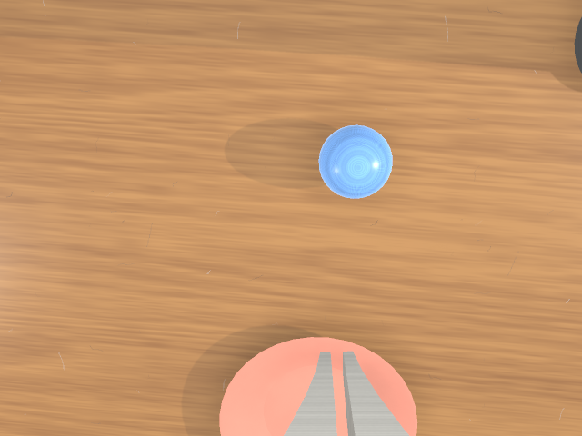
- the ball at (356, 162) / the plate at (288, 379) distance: 23.1 cm
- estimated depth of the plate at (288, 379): 47.5 cm
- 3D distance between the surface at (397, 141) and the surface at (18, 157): 33.2 cm
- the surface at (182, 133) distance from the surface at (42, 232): 16.2 cm
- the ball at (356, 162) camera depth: 36.6 cm
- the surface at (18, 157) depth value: 43.5 cm
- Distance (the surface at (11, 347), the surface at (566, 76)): 55.9 cm
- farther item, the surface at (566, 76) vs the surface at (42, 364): the surface at (42, 364)
